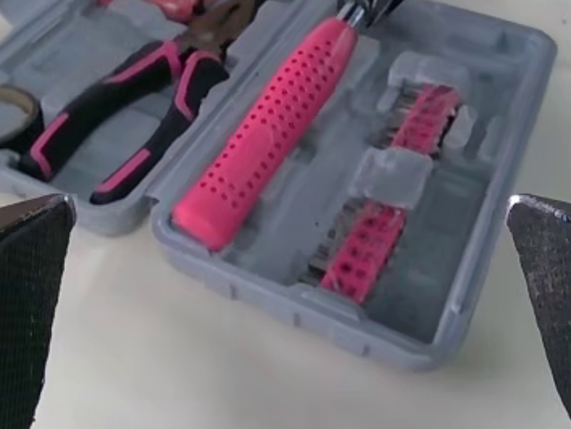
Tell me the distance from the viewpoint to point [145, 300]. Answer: 237 mm
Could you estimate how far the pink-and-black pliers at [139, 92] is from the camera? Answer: 296 mm
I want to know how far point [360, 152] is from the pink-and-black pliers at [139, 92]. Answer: 108 mm
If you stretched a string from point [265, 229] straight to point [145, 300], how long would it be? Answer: 53 mm
